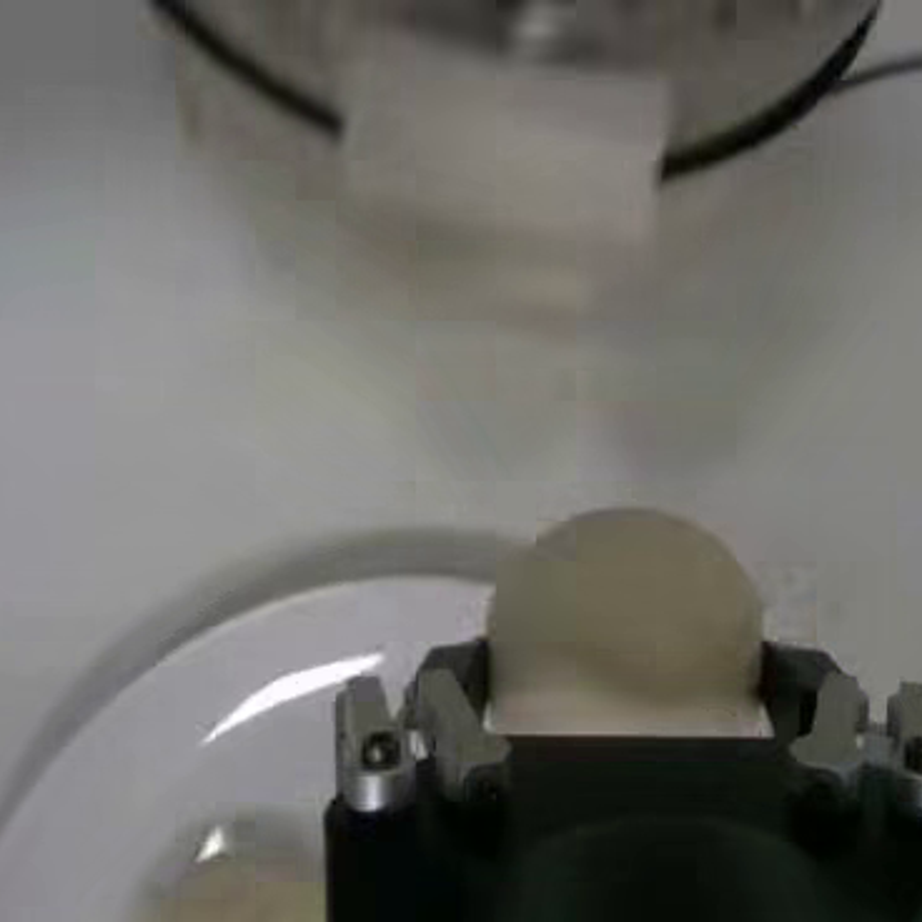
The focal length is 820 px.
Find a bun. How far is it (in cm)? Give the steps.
Location: (622, 610)
Opposite edges: (489, 622), (762, 622)
Apparent size = 762 - 489 = 273 px
Real size ≈ 7.4 cm
Depth = focal length · real size / apparent size = 820 · 7.4 / 273 = 22.2 cm
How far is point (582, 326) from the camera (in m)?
0.438
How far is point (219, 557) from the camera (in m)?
0.373
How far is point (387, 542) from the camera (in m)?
0.392
